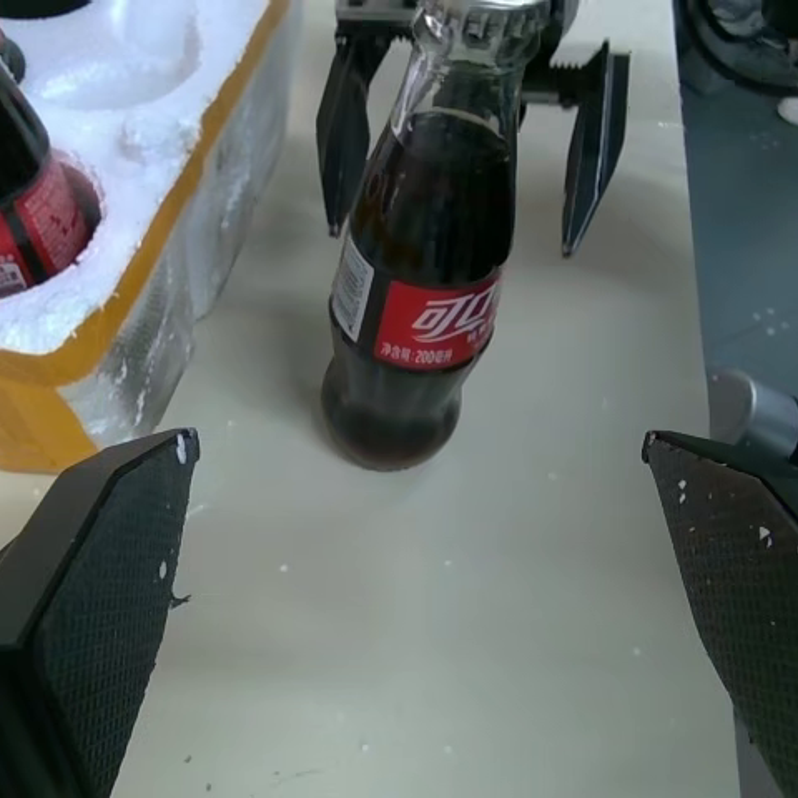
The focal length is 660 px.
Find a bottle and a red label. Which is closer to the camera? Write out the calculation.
Bottle: pixel (431, 223), depth: about 16.6 cm
Red label: pixel (434, 328), depth: about 18.7 cm
Comparison: 16.6 < 18.7
Closer to the camera: bottle
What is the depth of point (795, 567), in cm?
6.7
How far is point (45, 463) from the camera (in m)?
0.227
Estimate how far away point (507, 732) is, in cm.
21.8
